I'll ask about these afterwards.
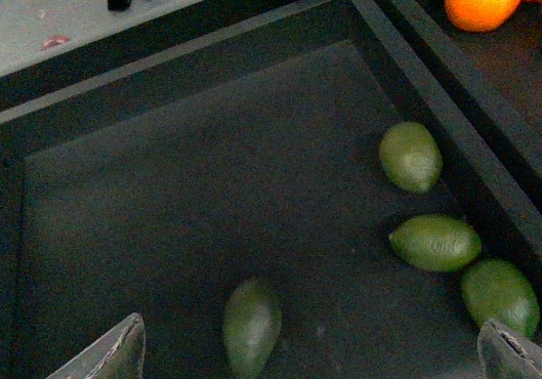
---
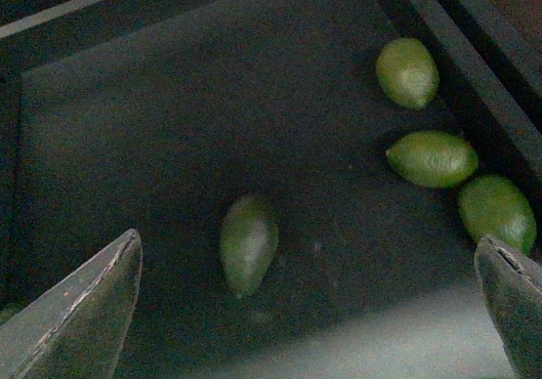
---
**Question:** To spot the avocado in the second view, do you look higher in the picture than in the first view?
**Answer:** Yes

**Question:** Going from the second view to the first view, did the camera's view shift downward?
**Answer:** No

